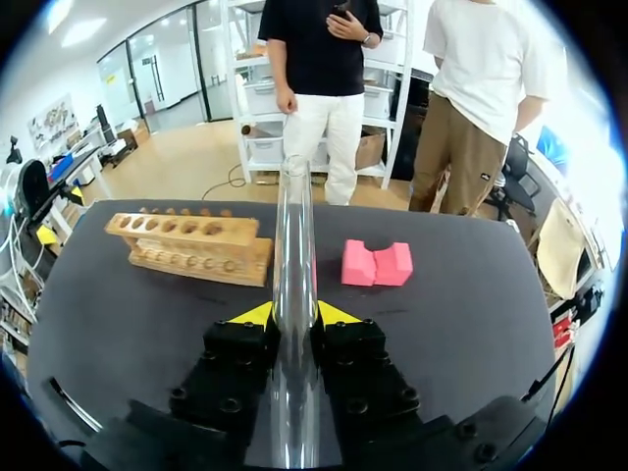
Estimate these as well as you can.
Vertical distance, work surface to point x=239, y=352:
15.0cm
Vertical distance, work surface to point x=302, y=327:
13.1cm
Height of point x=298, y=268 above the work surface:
13.9cm
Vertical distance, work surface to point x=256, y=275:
1.5cm
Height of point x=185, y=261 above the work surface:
1.5cm
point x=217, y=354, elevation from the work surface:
14.8cm
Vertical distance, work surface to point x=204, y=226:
8.5cm
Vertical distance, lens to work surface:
23.2cm
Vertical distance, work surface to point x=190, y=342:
0.0cm
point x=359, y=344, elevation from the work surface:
15.1cm
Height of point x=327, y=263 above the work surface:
0.0cm
